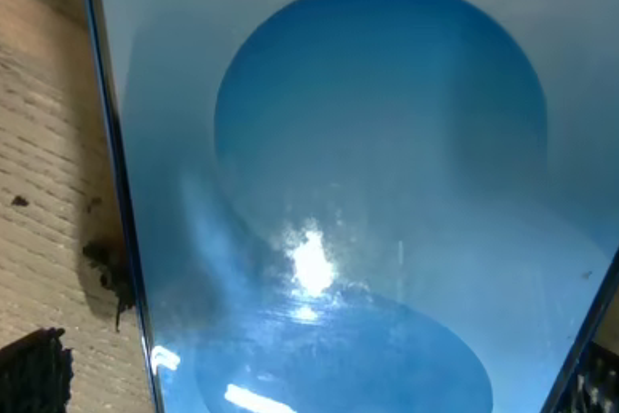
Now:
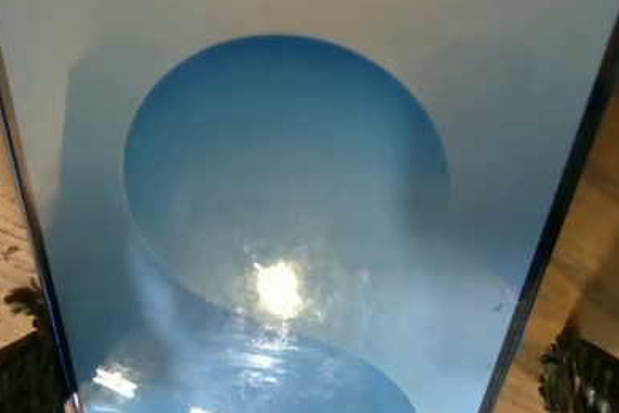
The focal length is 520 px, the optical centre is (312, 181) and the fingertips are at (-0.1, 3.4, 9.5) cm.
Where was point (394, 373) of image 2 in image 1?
[467, 338]
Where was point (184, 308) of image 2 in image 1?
[256, 263]
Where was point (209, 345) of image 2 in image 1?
[285, 301]
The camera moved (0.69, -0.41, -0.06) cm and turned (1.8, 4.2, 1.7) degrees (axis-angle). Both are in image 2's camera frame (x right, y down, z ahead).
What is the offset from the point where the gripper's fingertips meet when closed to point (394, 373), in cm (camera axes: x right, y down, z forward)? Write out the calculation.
In image 1: (467, 338)
Lens distortion: small
With the camera's turn undone = (467, 338) rotated by (-1.8, -4.2, -1.7) degrees = (432, 349)
Parallax in x = 432 − 394 = 38 px
Pixels from centre = 432 − 312 = 120 px
Depth = (focal length × move right − pixels from centre × move ahead) / parallax = (520 × 0.69 − 120 × (-0.06)) / 38 = (358.8 − (-7.2)) / 38 = 366 / 38 = 9.6 cm
Right of the camera = (x − centre x) × depth / focal length = (394 − 312) × 9.6 / 520 = 1.5 cm
Down from the camera = (y − centre y) × depth / focal length = (373 − 181) × 9.6 / 520 = 3.5 cm
Offset = (right, down, depth) − fingertips = (1.5, 3.5, 9.6) − (-0.1, 3.4, 9.5) = (1.6, 0.1, 0.1) cm
Is that point where the fingertips would close? yes
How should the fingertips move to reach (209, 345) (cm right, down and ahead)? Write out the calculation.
In image 1: (285, 301)
Lens distortion: small
With the camera's turn undone = (285, 301) rotated by (-1.8, -4.2, -1.7) degrees = (250, 320)
Parallax in x = 250 − 209 = 41 px
Pixels from centre = 250 − 312 = -62 px
Depth = (focal length × move right − pixels from centre × move ahead) / parallax = (520 × 0.69 − (-62) × (-0.06)) / 41 = (358.8 − 3.72) / 41 = 355.08 / 41 = 8.7 cm
Right of the camera = (x − centre x) × depth / focal length = (209 − 312) × 8.7 / 520 = -1.7 cm
Down from the camera = (y − centre y) × depth / focal length = (345 − 181) × 8.7 / 520 = 2.7 cm
Offset = (right, down, depth) − fingertips = (-1.7, 2.7, 8.7) − (-0.1, 3.4, 9.5) = (-1.6, -0.7, -0.8) cm
Is that point where the fingertips would close? yes
